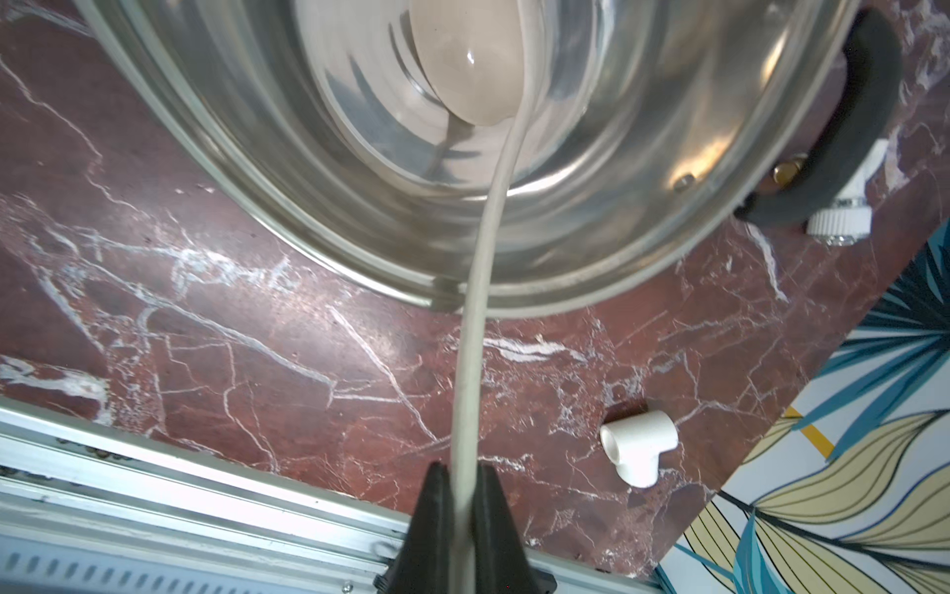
tee pixel - <640, 450>
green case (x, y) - green case not found
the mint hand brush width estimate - no mint hand brush in view
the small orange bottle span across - not in frame
